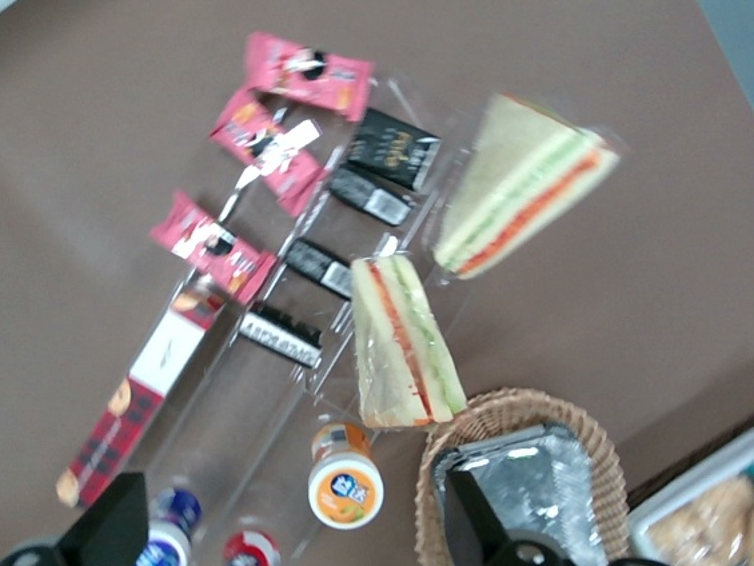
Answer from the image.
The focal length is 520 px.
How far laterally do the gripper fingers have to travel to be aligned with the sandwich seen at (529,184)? Right by 14.4 centimeters.
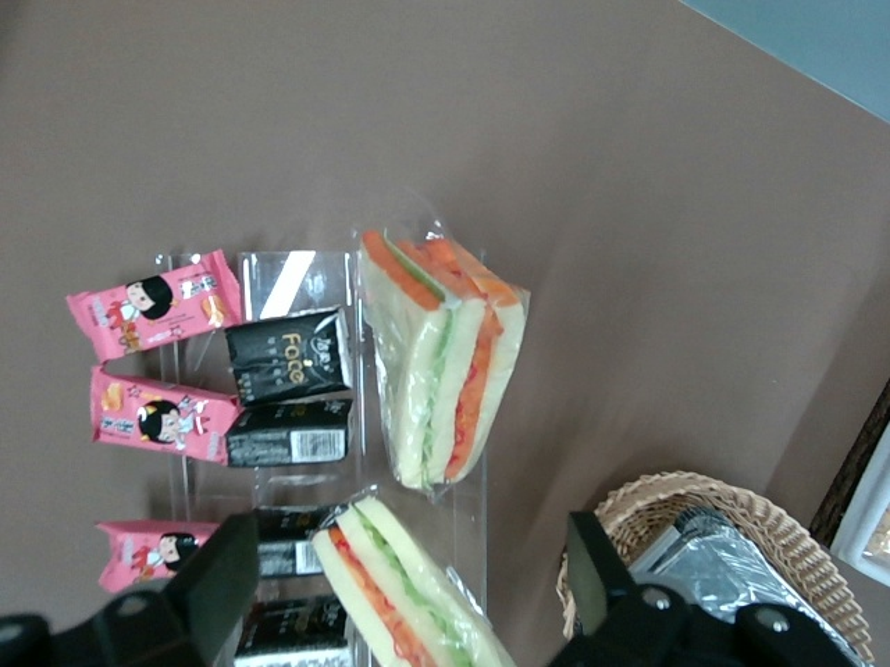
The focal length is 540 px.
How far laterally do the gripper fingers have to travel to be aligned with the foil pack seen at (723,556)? Right by 22.6 centimeters.
